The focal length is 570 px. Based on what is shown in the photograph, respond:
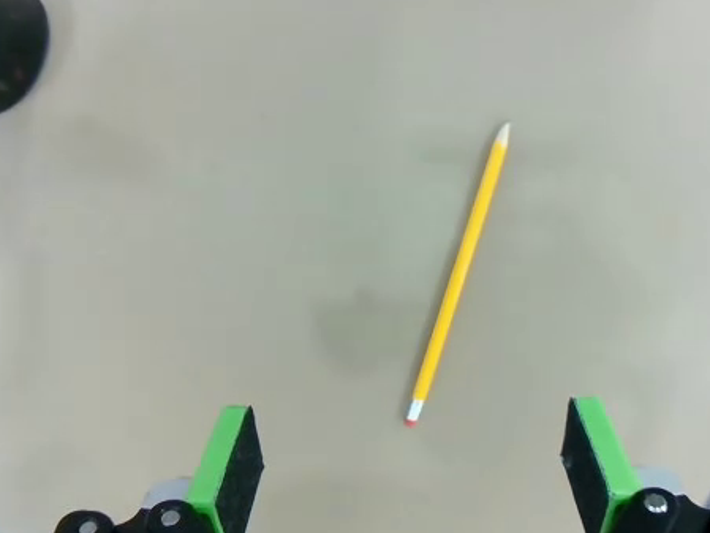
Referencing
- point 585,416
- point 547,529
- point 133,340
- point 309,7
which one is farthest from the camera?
point 547,529

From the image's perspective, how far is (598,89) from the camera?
30.6 centimetres

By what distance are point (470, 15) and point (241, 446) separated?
26.6 cm

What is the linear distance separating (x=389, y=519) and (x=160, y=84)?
296 millimetres

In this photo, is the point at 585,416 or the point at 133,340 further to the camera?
the point at 133,340

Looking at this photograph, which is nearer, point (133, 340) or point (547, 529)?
point (133, 340)

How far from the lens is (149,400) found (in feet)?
1.068

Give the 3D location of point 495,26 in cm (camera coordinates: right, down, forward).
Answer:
(7.8, -13.7, 29.9)

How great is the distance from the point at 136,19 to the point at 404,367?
25.4 centimetres

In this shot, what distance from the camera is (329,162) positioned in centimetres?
30.8

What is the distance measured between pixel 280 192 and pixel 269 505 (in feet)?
0.631

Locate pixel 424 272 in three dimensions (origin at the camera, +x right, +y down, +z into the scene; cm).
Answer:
(3.9, 0.4, 31.9)

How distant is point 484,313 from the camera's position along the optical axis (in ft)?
1.060

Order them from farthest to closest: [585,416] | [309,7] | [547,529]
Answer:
[547,529]
[309,7]
[585,416]

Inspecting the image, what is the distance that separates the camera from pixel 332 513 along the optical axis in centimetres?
34.0

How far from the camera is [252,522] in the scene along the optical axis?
1.114 ft

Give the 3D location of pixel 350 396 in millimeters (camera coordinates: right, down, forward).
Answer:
(-3, 75, 328)

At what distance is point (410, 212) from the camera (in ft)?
1.029

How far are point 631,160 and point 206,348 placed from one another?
275 mm

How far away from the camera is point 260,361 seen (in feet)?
1.062

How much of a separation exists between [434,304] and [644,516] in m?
0.234

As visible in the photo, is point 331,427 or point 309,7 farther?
point 331,427

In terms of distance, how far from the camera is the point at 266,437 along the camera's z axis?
33.1 centimetres
